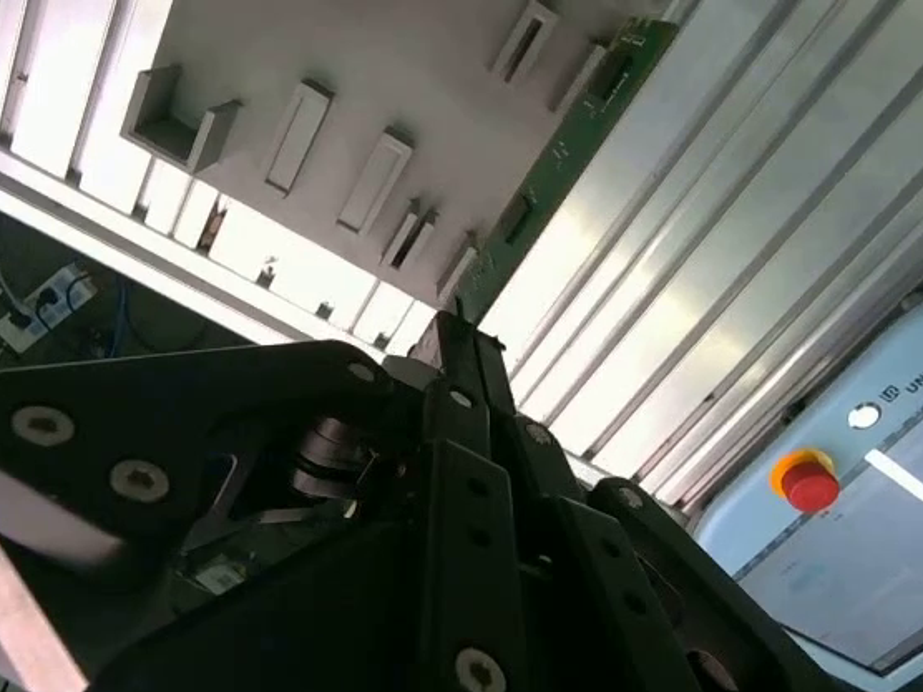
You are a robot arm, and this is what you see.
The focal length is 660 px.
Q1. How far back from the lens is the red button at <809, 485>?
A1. Roughly 0.382 meters from the viewpoint.

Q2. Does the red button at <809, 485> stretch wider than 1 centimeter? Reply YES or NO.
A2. YES

